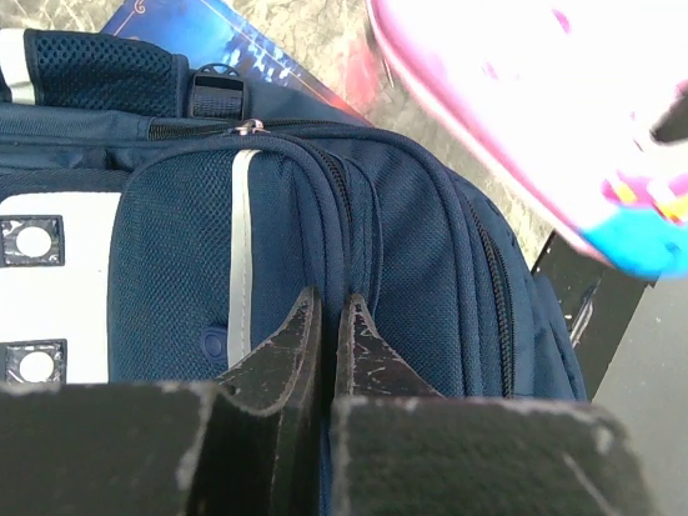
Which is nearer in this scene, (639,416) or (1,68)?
(1,68)

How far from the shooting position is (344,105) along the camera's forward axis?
0.380m

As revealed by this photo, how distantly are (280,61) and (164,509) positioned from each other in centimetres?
37.5

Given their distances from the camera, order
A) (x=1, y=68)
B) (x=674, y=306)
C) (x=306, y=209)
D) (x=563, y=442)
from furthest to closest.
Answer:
1. (x=674, y=306)
2. (x=1, y=68)
3. (x=306, y=209)
4. (x=563, y=442)

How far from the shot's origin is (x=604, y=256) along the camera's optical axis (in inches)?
8.76

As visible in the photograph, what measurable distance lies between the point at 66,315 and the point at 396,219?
0.442ft

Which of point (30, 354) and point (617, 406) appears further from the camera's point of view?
point (617, 406)

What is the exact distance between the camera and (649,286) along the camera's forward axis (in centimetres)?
46.4

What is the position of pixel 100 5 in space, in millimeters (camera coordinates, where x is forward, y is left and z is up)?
(334, 168, 174)

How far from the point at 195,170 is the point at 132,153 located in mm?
84

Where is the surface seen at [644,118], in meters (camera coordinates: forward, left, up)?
(0.183, -0.117, 0.054)

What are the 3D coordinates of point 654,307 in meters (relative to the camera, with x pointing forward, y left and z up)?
(0.466, -0.303, -0.049)

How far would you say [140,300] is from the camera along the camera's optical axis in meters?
0.168

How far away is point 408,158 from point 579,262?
33.8 centimetres

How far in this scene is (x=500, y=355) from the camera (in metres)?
0.150

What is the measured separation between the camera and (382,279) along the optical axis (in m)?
0.155

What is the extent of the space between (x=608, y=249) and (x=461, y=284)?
0.110 metres

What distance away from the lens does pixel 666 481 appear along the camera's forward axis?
0.465 meters

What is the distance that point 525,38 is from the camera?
0.182 m

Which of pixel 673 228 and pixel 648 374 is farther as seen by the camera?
pixel 648 374

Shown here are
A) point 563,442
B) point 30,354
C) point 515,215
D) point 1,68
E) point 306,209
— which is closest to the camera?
point 563,442

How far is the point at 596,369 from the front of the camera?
44.2 centimetres

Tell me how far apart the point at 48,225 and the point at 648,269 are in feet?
0.855
